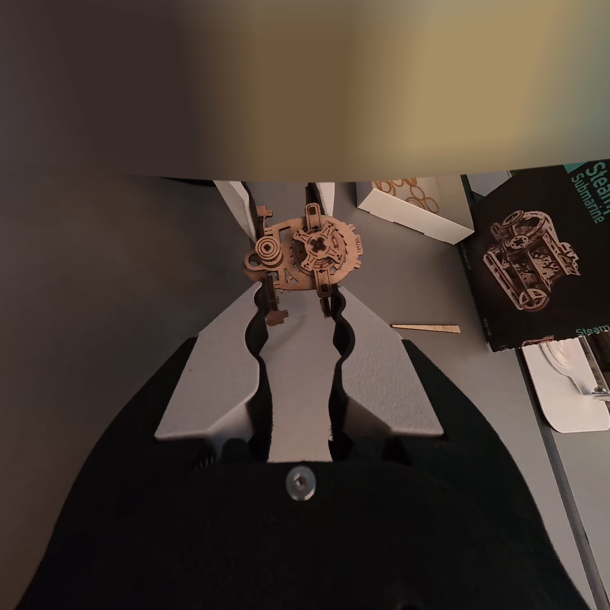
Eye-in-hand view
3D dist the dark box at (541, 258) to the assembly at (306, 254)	29 cm
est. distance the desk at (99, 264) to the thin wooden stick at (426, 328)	30 cm
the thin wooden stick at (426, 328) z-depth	29 cm
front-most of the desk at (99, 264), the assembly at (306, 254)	the assembly
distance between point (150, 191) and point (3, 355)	15 cm
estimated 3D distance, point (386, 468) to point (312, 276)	11 cm
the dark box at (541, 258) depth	28 cm
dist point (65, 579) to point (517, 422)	39 cm
